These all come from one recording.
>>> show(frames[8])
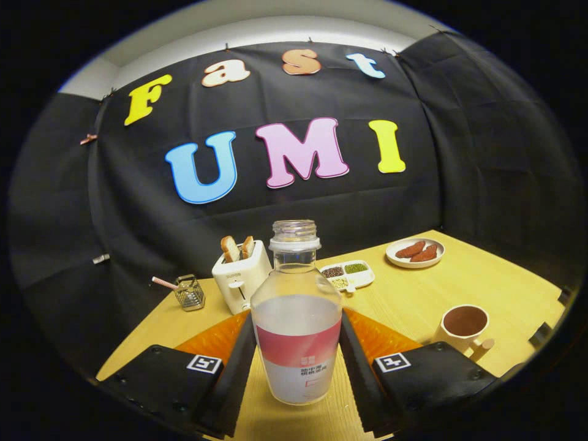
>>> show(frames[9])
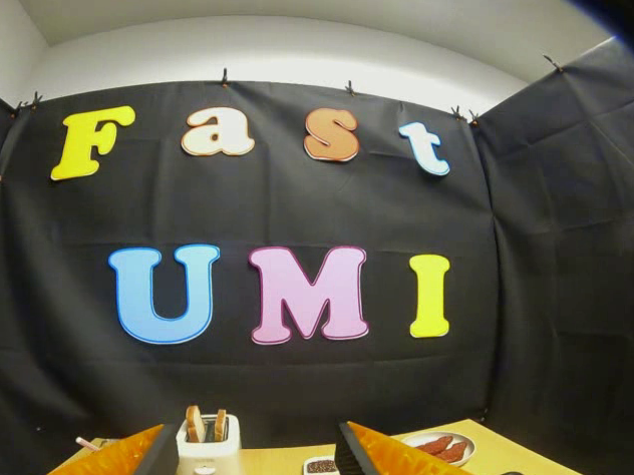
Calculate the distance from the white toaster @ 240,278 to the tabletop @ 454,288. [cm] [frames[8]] approx. 51.8 cm
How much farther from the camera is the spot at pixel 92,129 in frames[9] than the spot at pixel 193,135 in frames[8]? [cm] 19.5 cm
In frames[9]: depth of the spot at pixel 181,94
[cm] approx. 98.7 cm
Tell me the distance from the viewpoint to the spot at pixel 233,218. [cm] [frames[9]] approx. 90.1 cm
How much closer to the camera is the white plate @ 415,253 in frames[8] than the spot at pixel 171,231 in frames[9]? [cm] 28.4 cm
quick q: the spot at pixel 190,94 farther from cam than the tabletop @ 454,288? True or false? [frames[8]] true
